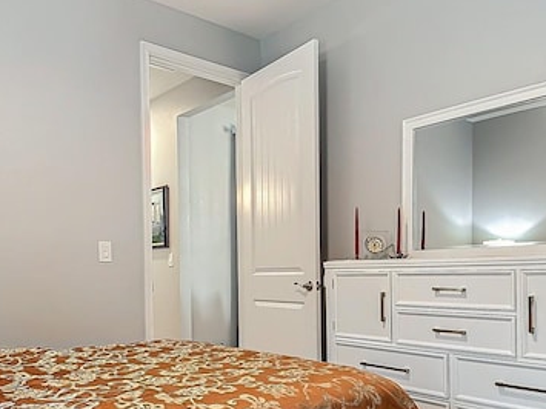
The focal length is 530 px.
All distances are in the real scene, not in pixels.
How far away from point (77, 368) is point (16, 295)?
132cm

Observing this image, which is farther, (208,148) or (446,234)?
(208,148)

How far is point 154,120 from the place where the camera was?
4.98 meters

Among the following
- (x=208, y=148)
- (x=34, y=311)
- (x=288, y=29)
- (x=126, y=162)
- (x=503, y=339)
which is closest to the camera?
(x=503, y=339)

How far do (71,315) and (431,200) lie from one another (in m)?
2.06

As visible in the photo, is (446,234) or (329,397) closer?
(329,397)

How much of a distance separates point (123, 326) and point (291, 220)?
120cm

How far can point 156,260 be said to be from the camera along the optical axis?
4805mm

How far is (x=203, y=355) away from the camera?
5.88 feet

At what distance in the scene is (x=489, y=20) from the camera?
2.83 m

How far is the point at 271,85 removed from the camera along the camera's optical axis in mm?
3550

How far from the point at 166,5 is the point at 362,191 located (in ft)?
5.55

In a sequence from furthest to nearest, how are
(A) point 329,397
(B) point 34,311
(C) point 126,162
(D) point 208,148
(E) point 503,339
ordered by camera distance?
(D) point 208,148, (C) point 126,162, (B) point 34,311, (E) point 503,339, (A) point 329,397

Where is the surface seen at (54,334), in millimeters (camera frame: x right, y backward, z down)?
(-1189, -2774, 706)

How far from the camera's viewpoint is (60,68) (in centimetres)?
299

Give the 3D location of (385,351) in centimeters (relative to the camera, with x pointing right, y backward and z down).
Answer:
(54, -256, 72)

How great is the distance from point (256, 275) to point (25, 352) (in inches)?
72.6

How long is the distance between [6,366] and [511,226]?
7.26 feet

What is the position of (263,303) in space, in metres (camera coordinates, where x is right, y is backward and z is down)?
(-0.07, -3.49, 0.66)

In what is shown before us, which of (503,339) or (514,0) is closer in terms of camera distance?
(503,339)

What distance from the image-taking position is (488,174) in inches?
105

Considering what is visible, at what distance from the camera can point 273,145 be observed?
3.50 metres

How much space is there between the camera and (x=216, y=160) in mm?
4601
